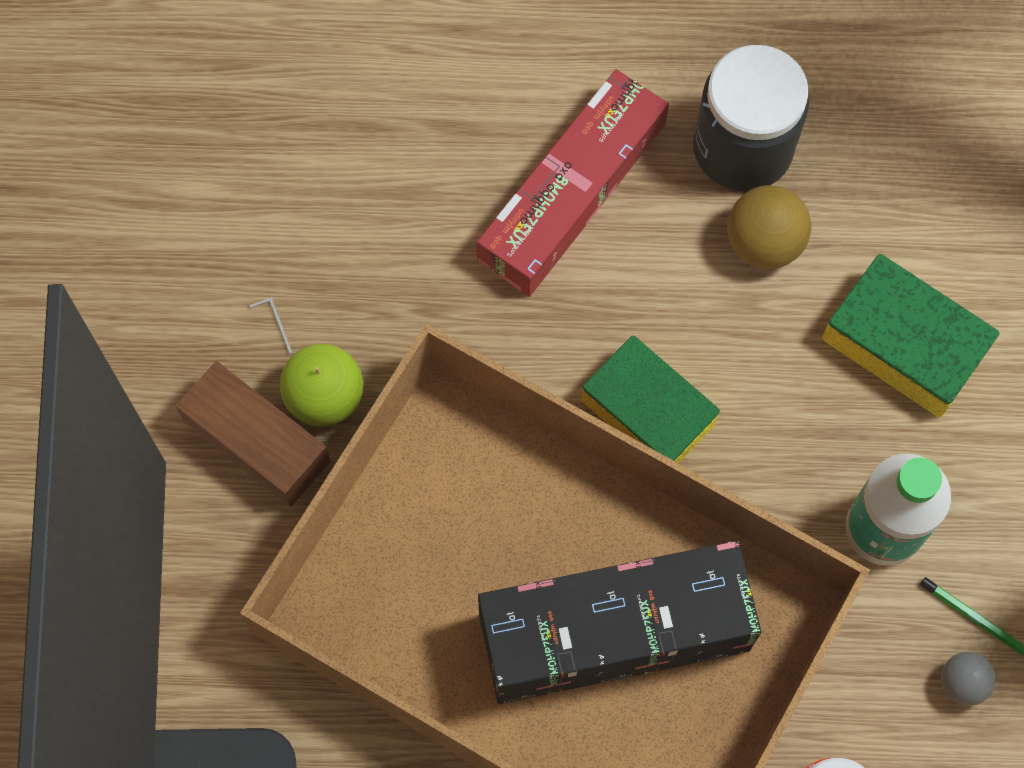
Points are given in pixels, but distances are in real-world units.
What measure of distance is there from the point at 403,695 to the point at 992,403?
20.39 inches

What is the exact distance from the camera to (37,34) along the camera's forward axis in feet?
5.41

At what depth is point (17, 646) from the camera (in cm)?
148.1

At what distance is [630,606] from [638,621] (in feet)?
0.04

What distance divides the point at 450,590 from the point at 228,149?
1.370 feet

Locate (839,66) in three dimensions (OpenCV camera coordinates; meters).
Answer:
(0.276, -0.267, 1.642)

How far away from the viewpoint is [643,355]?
152.1 cm

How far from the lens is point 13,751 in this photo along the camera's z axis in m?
1.46

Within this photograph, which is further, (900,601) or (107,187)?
(107,187)

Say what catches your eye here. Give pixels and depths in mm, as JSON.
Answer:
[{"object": "bottle", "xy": [898, 509], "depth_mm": 1401}, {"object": "jar", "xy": [750, 117], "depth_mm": 1507}]

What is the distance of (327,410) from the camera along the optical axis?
4.898ft

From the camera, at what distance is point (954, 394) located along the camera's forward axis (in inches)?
59.27

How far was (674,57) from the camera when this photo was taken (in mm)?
1644

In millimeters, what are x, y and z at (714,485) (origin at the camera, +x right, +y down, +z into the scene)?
(150, 75, 1446)

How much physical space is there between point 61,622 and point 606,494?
1.882 feet

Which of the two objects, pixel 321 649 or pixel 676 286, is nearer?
pixel 321 649

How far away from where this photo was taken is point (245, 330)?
1.56m
